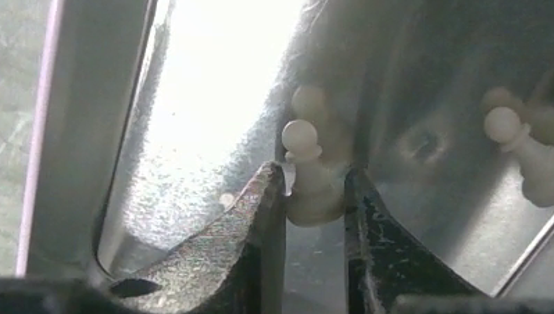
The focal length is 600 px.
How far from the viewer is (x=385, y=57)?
0.438 ft

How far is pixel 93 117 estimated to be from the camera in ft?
0.491

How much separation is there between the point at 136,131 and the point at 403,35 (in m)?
0.073

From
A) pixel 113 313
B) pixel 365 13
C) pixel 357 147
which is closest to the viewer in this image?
pixel 113 313

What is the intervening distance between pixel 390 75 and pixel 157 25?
55mm

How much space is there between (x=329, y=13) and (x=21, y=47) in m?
0.079

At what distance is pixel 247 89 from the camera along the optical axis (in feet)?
0.478

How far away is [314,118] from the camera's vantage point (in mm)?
146

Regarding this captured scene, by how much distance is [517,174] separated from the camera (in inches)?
5.72

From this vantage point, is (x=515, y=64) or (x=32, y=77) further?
(x=32, y=77)

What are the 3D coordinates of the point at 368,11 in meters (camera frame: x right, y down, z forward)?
(0.020, -0.032, 0.128)

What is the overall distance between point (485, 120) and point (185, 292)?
0.288 feet

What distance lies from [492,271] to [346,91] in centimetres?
7.0

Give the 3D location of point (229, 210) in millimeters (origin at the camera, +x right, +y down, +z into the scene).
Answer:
(-8, 9, 111)

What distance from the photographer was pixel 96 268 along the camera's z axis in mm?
193

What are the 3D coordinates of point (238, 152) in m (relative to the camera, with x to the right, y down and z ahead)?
(-0.009, -0.002, 0.157)

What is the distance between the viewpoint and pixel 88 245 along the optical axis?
0.185 metres

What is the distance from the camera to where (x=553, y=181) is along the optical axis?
134 mm

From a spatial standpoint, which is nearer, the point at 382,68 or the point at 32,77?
the point at 382,68

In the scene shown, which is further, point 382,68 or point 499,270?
point 499,270

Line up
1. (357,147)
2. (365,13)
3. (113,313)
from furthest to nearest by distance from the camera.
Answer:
(357,147) → (365,13) → (113,313)

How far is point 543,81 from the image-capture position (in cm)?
12.9

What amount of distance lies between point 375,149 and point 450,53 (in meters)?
0.032
